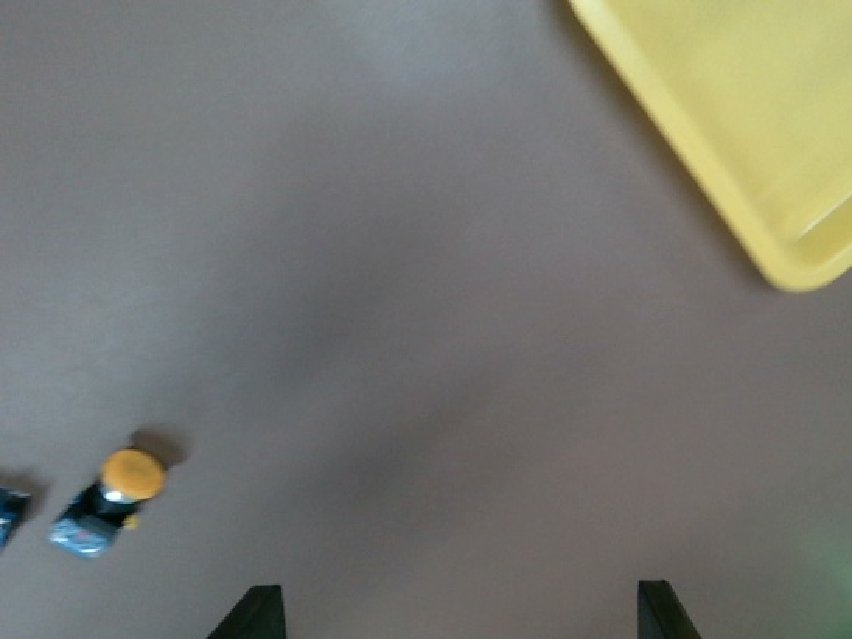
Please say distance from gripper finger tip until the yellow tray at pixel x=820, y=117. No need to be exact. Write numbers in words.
Thirty-six centimetres

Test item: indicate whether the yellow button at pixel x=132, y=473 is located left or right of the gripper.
Left

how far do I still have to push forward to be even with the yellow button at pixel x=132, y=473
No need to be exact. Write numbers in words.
Twenty-three centimetres

